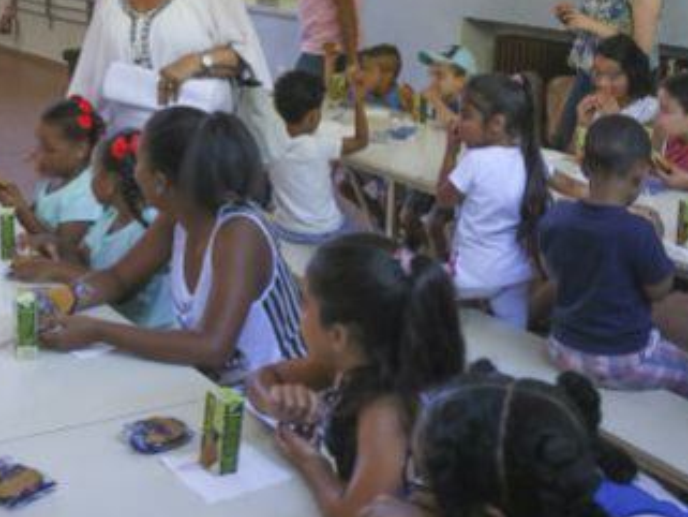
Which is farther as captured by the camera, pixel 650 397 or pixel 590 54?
pixel 590 54

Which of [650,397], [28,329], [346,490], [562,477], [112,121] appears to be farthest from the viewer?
[112,121]

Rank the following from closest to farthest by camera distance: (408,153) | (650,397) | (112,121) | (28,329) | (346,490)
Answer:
(346,490), (28,329), (650,397), (112,121), (408,153)

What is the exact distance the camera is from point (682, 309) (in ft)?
16.5

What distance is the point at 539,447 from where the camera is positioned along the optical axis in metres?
1.35

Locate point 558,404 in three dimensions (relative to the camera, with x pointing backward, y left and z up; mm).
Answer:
(-1385, -241, -164)

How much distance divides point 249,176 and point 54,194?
3.55ft

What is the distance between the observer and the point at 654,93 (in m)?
4.96

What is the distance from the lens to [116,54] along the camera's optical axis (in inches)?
135

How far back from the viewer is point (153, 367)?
231 centimetres

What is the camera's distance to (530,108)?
12.0ft

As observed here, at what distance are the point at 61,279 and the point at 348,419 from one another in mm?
1215

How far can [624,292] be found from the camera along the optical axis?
3055mm

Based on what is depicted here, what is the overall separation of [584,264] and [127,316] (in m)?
1.18

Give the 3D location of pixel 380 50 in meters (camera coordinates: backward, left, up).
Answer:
(-5.92, -0.19, 1.07)

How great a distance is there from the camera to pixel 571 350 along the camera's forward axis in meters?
3.10

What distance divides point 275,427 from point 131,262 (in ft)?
3.18

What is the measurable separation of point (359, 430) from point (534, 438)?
0.52 meters

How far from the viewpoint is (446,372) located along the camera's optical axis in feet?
6.18

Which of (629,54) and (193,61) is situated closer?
(193,61)

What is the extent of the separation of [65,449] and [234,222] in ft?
2.32

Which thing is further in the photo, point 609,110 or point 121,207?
point 609,110

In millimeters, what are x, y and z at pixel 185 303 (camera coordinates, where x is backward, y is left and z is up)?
(-2658, 368, -105)
